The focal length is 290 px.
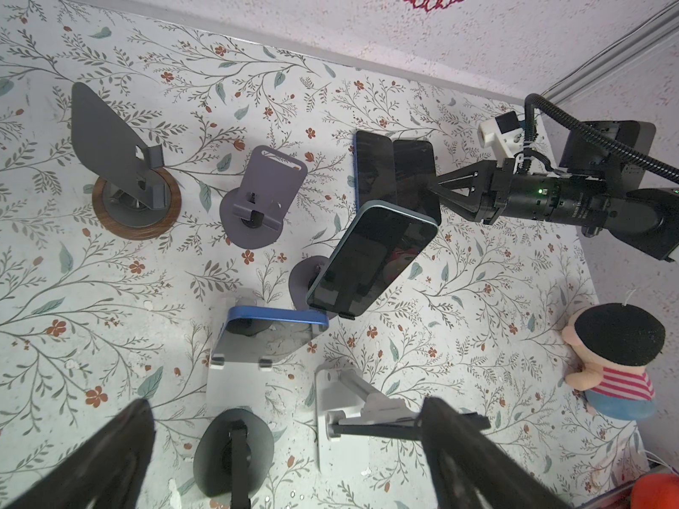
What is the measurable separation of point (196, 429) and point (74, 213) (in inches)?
12.63

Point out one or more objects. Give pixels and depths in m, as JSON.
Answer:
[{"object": "light-blue-edged phone", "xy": [374, 260], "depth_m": 0.278}, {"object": "blue phone", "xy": [273, 317], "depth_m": 0.178}]

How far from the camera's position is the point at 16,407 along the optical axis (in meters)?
0.217

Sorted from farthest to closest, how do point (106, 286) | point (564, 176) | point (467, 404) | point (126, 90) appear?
1. point (467, 404)
2. point (564, 176)
3. point (126, 90)
4. point (106, 286)

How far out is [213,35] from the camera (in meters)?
0.399

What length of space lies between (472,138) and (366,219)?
489mm

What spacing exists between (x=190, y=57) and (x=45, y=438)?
0.456 m

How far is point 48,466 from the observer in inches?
8.67

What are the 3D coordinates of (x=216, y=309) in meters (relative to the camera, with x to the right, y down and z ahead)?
(-0.146, 0.061, 0.318)

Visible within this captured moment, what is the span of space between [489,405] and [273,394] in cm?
34.1

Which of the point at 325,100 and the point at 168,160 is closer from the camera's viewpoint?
the point at 168,160

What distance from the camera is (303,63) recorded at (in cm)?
46.7

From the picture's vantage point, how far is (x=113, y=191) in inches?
10.39

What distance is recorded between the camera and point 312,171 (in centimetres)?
42.8

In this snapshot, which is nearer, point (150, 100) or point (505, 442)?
point (150, 100)

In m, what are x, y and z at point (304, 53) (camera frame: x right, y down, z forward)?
(-0.064, -0.323, 0.484)

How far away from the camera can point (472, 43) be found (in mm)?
600

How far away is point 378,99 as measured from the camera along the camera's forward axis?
0.528 metres
